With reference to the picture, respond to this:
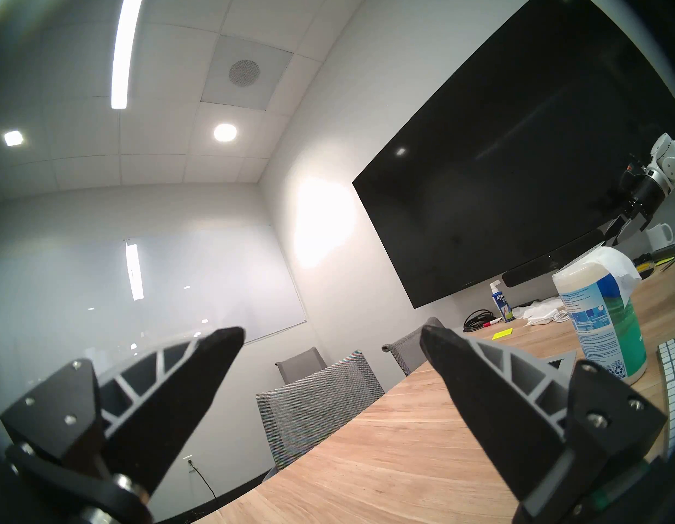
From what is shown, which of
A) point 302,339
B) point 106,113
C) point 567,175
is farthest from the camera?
point 302,339

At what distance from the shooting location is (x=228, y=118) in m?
2.230

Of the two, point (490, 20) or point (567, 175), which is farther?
point (490, 20)

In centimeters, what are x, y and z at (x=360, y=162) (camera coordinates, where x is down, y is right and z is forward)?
(-72.6, 17.3, 190.9)

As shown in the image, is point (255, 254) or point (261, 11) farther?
point (255, 254)

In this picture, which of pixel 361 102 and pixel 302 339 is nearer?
pixel 361 102

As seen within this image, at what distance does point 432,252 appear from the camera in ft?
4.785

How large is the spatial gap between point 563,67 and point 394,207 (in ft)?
3.489

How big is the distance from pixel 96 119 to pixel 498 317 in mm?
3064

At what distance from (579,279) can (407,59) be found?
1679 millimetres

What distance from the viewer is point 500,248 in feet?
3.886

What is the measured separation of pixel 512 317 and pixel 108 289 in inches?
111.42

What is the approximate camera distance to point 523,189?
1064mm

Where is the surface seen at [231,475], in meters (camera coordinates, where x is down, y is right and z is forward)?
(1.722, -0.854, 1.867)

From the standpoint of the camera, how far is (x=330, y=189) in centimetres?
221.0

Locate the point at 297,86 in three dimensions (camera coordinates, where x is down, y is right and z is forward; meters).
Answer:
(-1.542, -0.347, 2.191)

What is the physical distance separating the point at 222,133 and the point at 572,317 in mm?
2788

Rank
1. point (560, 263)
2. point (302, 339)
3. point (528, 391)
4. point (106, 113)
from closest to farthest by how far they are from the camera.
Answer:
point (528, 391)
point (560, 263)
point (106, 113)
point (302, 339)

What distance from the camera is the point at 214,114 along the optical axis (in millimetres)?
2124

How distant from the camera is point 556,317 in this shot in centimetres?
80.7

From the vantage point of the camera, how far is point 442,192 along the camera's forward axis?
1.349 meters

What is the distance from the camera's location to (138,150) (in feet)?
6.875

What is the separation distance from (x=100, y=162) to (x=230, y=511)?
281.2cm
